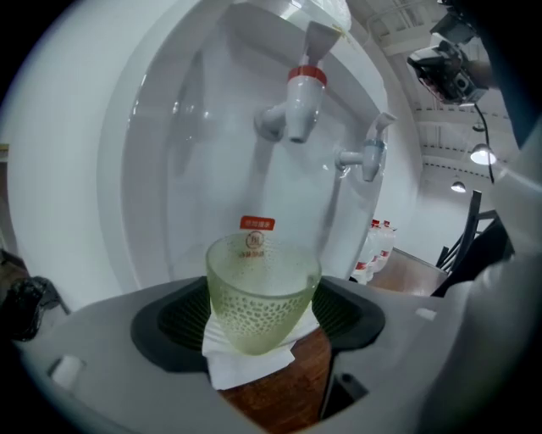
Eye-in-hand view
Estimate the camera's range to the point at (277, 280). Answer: 0.105 m
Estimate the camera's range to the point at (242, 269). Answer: 0.103 m
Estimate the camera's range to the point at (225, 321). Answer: 0.068 m
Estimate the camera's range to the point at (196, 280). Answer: 0.069 m
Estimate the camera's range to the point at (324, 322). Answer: 0.067 m
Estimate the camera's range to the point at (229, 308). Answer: 0.062 m
